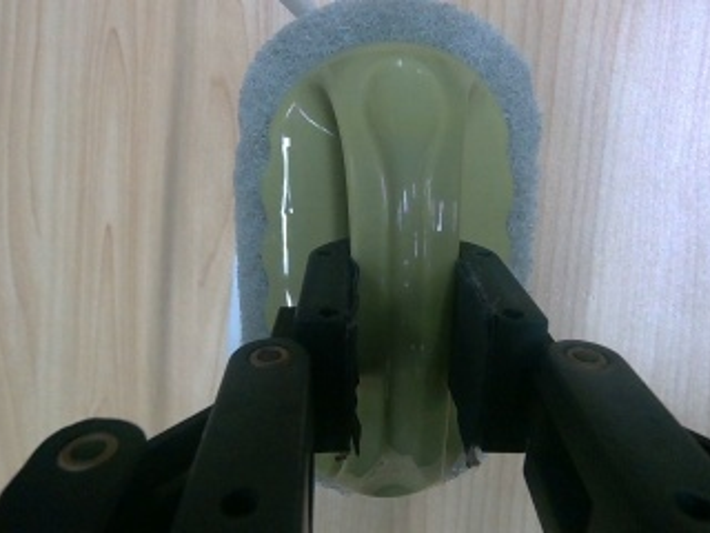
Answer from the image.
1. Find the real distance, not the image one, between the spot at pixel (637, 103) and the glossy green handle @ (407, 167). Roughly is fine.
around 13 cm
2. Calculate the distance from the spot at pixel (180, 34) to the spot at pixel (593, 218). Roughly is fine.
around 20 cm
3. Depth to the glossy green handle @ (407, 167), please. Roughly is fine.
around 10 cm
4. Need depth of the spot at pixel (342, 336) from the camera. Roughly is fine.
around 8 cm
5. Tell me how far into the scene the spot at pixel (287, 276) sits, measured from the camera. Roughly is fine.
around 12 cm
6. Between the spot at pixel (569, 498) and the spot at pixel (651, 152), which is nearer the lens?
the spot at pixel (569, 498)
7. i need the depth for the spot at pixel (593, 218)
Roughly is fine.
around 18 cm
